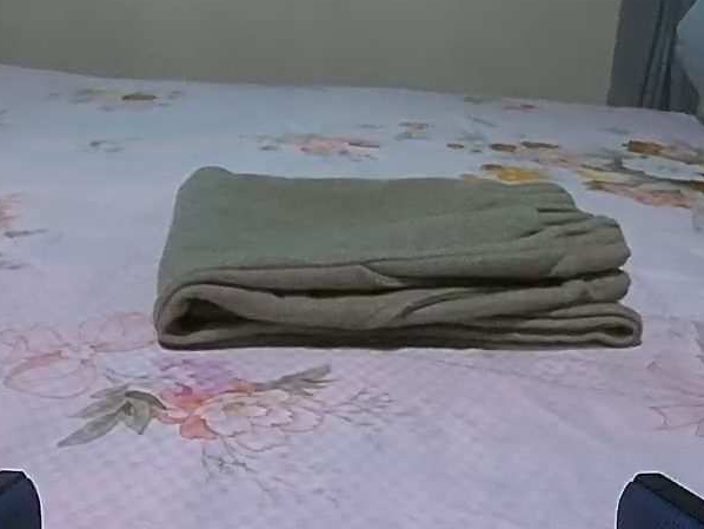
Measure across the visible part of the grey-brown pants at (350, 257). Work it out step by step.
True span ≈ 31.3 cm
Opposite edges: (160, 258), (628, 256)
Span in the image = √((628 − 160)² + (258 − 256)²) = 468 px
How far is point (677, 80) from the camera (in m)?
1.998
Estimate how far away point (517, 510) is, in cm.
36.6
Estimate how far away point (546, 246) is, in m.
0.564
